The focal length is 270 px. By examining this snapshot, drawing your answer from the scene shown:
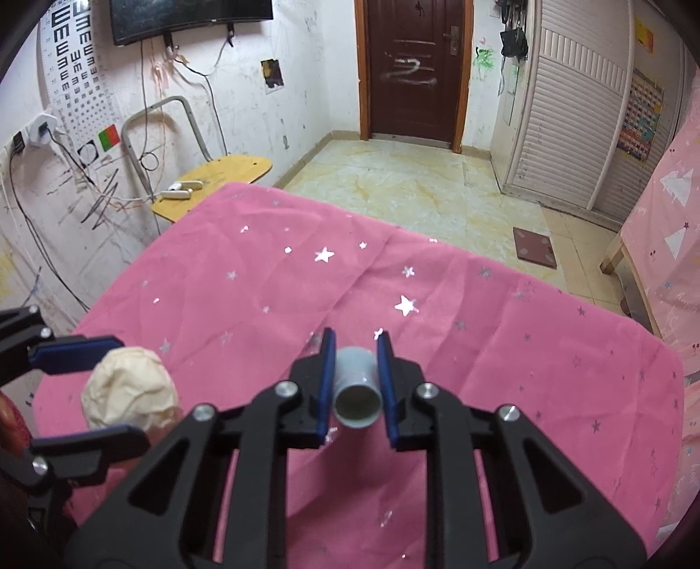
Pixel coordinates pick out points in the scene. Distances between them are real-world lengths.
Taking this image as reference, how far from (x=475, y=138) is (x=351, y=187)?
1259 millimetres

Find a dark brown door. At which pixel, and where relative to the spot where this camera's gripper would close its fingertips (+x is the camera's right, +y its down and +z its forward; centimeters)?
[411,66], offset (46.3, -174.4, 153.6)

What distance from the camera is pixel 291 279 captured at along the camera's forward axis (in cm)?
19.4

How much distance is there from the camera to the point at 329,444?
121 mm

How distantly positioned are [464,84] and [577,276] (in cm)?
163.9

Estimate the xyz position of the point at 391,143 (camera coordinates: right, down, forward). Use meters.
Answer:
(0.327, -1.174, 2.173)

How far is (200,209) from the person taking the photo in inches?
10.60

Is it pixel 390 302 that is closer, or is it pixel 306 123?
pixel 390 302

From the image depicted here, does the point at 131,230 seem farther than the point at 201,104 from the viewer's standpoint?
No

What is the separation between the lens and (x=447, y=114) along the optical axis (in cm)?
188.5

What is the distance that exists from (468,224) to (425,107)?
1.239 m

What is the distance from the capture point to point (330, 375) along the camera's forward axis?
0.090 metres

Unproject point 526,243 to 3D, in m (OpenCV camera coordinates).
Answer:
(0.973, -0.185, 1.295)

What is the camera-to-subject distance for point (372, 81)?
1852 mm

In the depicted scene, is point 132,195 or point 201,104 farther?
point 201,104

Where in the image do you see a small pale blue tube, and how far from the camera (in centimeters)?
(357,390), 9.8 centimeters

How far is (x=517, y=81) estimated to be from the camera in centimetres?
113.1

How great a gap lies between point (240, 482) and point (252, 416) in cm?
2.3

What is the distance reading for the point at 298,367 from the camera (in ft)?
0.305
